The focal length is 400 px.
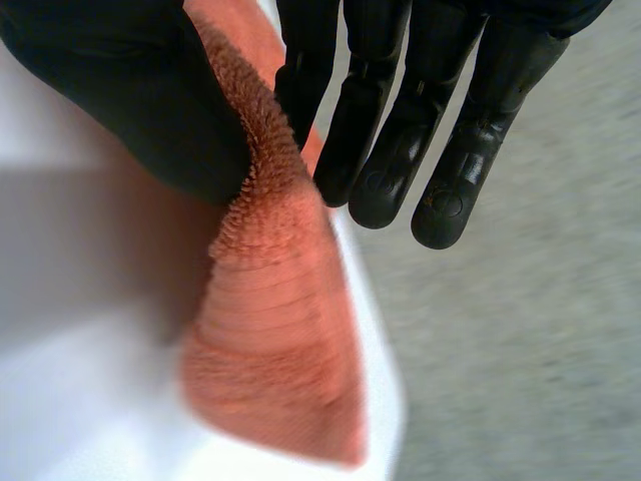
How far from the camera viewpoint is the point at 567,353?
1.695ft

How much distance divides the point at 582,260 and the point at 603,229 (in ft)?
0.143

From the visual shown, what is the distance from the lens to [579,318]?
506mm

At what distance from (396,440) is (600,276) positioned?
33.4 cm

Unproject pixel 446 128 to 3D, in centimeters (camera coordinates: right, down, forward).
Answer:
(17.4, -14.6, 53.0)

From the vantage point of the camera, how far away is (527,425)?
1.792ft

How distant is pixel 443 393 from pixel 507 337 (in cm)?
12.7

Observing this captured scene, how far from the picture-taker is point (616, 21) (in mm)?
451

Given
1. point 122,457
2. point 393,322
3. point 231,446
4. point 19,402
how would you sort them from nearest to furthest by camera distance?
point 19,402, point 122,457, point 231,446, point 393,322

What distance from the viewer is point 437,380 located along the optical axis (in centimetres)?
58.2

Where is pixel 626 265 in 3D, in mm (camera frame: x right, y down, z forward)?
(381, 34, 481)

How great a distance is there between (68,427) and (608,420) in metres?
0.617

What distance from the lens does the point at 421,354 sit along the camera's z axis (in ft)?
1.919

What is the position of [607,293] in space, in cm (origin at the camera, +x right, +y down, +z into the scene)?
(36.5, 7.0, 49.1)

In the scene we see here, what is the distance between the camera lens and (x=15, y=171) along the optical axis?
16.5 centimetres

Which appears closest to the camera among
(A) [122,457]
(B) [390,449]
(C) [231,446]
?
(A) [122,457]

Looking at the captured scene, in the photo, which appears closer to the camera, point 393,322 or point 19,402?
point 19,402

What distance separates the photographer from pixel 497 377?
55.1cm

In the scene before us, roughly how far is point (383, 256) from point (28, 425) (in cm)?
48.5

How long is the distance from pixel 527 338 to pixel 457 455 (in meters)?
0.212

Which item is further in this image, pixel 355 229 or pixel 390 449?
pixel 355 229

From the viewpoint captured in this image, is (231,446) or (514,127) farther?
(514,127)

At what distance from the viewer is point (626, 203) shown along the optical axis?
47.2cm
